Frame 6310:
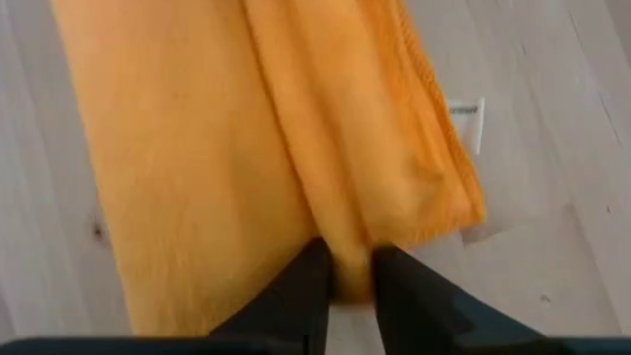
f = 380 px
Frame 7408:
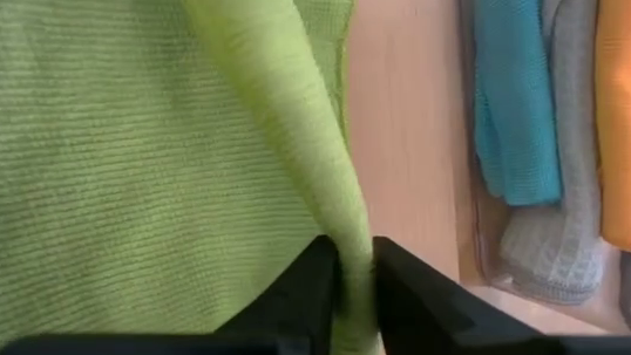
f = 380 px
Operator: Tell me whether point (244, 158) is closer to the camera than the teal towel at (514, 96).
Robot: Yep
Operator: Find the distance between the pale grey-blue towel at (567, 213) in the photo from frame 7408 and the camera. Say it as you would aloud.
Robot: Nineteen centimetres
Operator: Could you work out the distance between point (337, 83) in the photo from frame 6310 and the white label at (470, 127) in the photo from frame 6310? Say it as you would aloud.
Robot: Six centimetres
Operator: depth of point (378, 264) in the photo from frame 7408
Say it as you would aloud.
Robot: Nine centimetres
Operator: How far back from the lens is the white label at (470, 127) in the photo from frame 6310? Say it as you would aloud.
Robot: Fourteen centimetres
